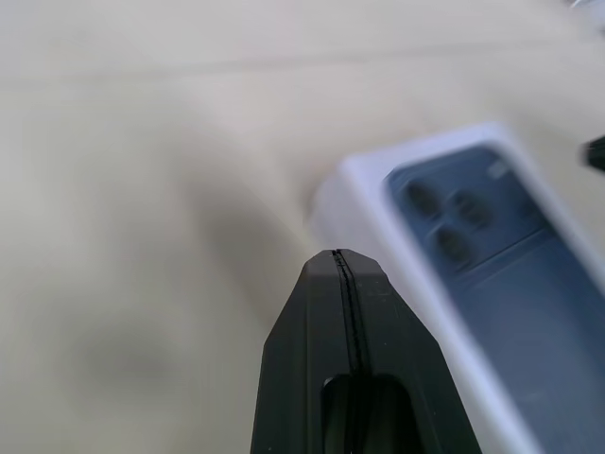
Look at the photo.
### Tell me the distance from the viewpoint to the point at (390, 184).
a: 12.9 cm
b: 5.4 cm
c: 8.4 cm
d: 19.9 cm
a: 12.9 cm

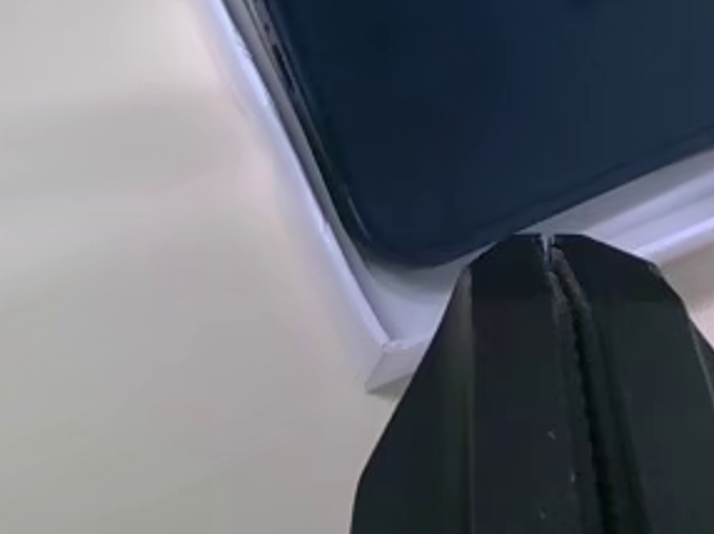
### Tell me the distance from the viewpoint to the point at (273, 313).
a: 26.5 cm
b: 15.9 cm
b: 15.9 cm

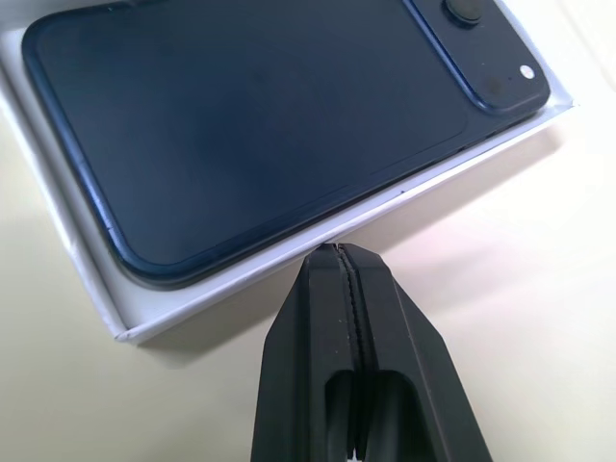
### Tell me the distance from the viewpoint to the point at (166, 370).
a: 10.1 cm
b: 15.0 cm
a: 10.1 cm

